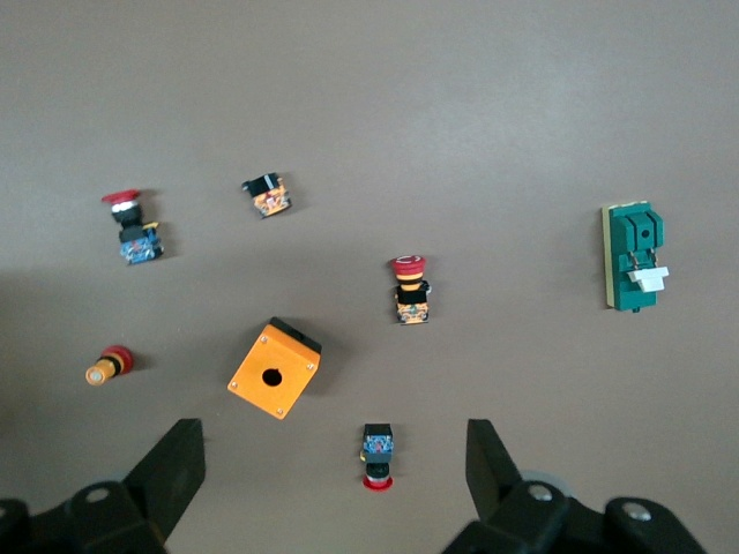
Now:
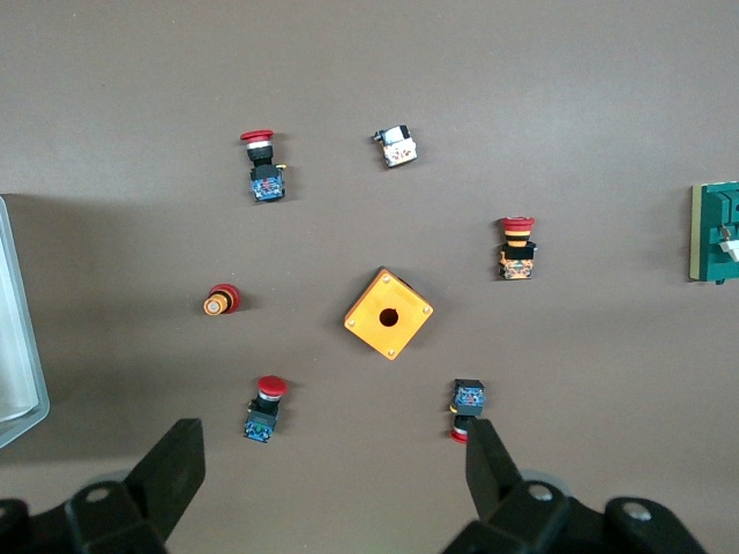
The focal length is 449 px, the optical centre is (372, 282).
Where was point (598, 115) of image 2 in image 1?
[489, 140]
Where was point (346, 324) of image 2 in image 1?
[230, 387]
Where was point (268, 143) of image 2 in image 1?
[133, 203]
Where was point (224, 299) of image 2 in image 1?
[110, 365]
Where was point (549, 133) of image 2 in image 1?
[436, 164]
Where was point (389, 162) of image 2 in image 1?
[262, 212]
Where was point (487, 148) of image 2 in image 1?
[371, 185]
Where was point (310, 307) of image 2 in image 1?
[205, 363]
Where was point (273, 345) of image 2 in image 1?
[173, 402]
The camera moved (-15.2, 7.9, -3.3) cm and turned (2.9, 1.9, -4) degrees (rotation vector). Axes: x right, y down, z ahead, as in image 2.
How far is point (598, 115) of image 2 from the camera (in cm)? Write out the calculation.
Match in image 1: (489, 140)
Lens distortion: small
Corrected for the turn = (489, 140) rotated by (-2.9, -1.9, 4) degrees = (480, 173)
Shift in x = 480 − 598 = -118 px
Pixels from centre = 480 − 372 = 108 px
Depth = (focal length × move right − pixels from centre × move ahead) ÷ shift = (449 × (-15.2) − 108 × (-3.3)) ÷ (-118) = (-6824.8 − (-356.4)) ÷ (-118) = -6468.4 ÷ (-118) = 54.8 cm
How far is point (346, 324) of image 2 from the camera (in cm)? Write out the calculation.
Match in image 1: (230, 387)
Lens distortion: small
Corrected for the turn = (230, 387) rotated by (-2.9, -1.9, 4) degrees = (204, 402)
Shift in x = 204 − 346 = -142 px
Pixels from centre = 204 − 372 = -168 px
Depth = (focal length × move right − pixels from centre × move ahead) ÷ shift = (449 × (-15.2) − (-168) × (-3.3)) ÷ (-142) = (-6824.8 − 554.4) ÷ (-142) = -7379.2 ÷ (-142) = 52.0 cm
